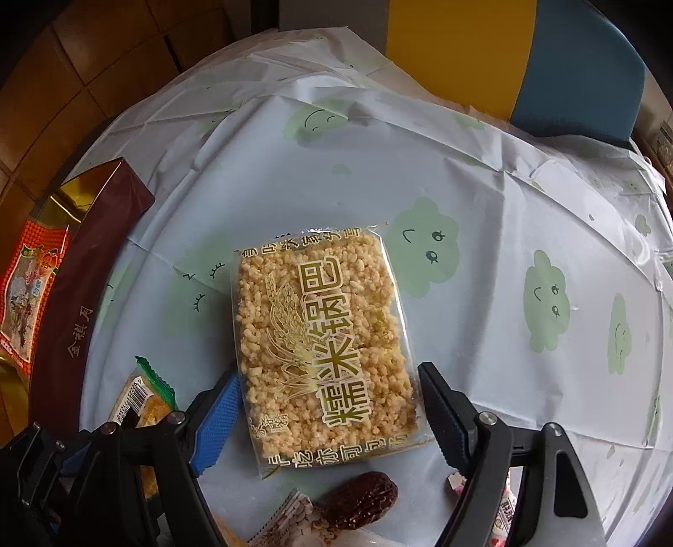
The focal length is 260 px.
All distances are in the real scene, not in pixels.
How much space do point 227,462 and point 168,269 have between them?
0.120 metres

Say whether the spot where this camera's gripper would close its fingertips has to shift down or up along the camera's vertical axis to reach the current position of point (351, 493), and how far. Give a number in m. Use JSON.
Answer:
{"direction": "down", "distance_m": 0.046}

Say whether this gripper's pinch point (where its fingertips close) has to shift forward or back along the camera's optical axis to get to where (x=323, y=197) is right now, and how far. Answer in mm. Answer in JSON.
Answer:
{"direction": "forward", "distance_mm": 23}

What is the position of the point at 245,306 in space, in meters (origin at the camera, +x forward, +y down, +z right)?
(0.109, 0.006, -0.038)

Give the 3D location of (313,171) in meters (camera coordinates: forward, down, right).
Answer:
(0.160, -0.082, -0.012)

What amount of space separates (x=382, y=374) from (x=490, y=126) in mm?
240

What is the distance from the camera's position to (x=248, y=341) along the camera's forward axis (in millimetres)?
104

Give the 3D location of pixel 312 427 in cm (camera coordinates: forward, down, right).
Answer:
(9.2, 5.3, -0.7)

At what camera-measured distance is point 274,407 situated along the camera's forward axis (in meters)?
0.095

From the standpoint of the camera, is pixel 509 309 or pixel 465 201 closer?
pixel 509 309

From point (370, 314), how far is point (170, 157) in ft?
0.792

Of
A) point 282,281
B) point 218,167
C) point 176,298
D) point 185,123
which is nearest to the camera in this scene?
point 282,281

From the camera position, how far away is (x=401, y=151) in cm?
16.0

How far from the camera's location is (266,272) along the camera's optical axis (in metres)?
0.115

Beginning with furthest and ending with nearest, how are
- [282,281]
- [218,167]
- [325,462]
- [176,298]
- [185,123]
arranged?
[185,123] > [218,167] > [176,298] > [282,281] > [325,462]

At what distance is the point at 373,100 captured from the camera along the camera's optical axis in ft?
0.605

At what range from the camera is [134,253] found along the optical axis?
15.6 cm

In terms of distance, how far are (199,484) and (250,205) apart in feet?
0.558

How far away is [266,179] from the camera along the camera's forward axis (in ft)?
0.526

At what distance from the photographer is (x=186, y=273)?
0.461 ft

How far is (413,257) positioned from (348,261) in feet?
0.140

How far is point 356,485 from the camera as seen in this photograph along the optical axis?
85 millimetres

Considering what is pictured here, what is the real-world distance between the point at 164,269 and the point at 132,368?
6.8 cm

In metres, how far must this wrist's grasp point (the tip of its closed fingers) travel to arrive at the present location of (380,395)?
0.038

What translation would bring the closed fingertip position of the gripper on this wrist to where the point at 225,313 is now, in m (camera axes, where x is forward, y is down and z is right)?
(0.001, -0.026, -0.058)

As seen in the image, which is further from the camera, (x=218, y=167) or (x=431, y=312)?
(x=218, y=167)

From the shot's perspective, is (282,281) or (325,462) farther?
(282,281)
